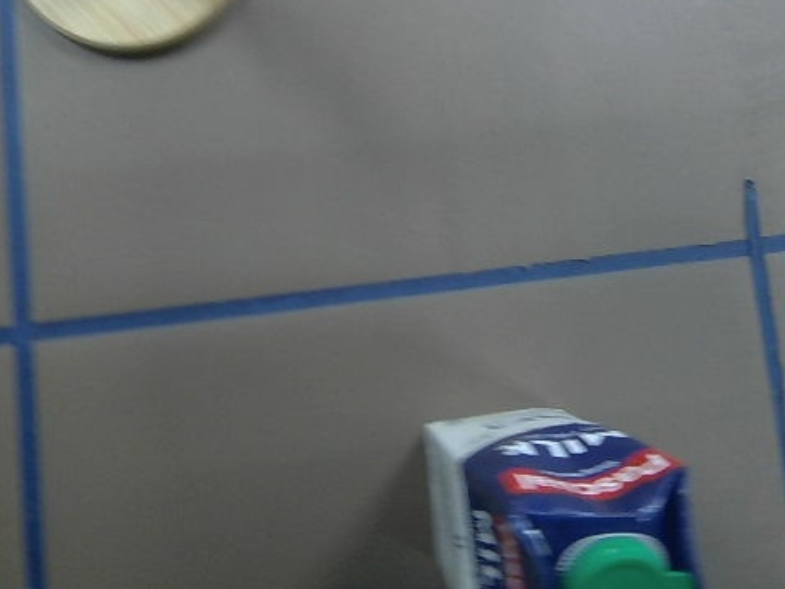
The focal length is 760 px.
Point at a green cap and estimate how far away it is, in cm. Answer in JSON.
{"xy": [630, 578], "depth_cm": 23.3}
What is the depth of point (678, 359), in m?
0.42
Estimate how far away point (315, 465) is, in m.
0.40
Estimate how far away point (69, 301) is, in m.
0.40
